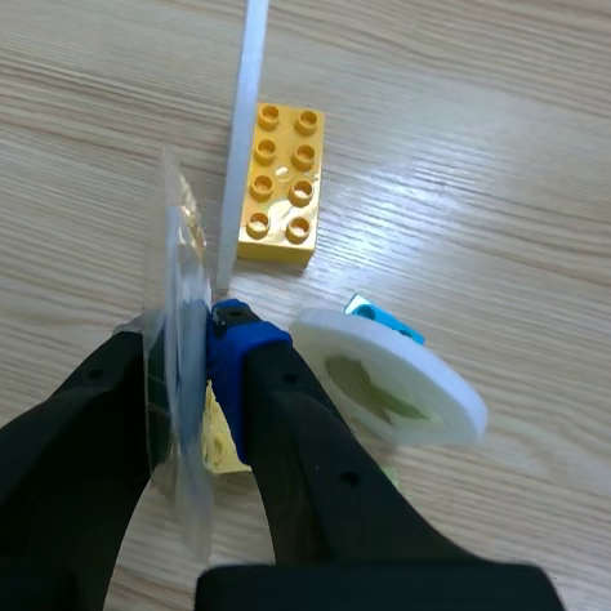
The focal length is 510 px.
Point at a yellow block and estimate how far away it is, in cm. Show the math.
Position in the image: (280, 206)
Edge pixels: (275, 261), (292, 107)
Apparent size = sqrt((292 - 275)^2 + (261 - 107)^2) = 155 px
True size ≈ 6.6 cm
Distance = focal length * true size / apparent size = 510 * 6.6 / 155 = 21.7 cm
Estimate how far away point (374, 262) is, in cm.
22.7
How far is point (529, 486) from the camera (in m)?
0.206
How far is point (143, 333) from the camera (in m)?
0.107
